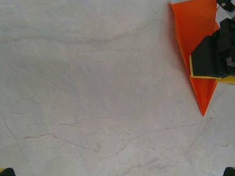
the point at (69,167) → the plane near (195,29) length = 29.3 cm
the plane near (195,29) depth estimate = 35.8 cm
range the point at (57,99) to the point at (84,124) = 4.5 cm
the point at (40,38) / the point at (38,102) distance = 7.9 cm
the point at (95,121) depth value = 26.2 cm
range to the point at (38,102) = 23.9 cm
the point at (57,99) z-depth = 24.9 cm
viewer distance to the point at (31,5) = 26.7 cm
